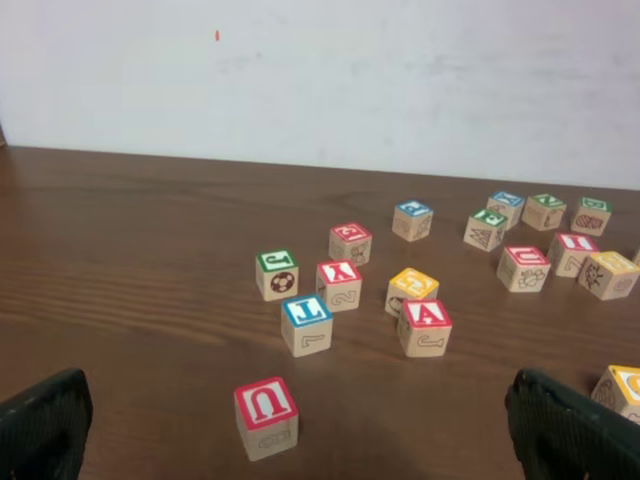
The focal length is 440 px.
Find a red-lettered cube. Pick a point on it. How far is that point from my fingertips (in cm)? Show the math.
Where the fingertips would meet: pixel (292, 393), depth ≈ 9.5 cm
Red-lettered cube: pixel (264, 407), depth ≈ 24.5 cm
Ahead = object depth − fingertip depth = 24.5 − 9.5 = 15.0 cm
Right of the fingertips ≈ -1.7 cm
Down from the fingertips ≈ 6.1 cm
Straight-line distance = √(ahead² + right² + down²) = √(15.0² + (-1.7)² + 6.1²) = 16.3 cm
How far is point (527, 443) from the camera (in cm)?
8.6
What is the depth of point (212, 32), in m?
0.545
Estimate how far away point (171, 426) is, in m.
0.268
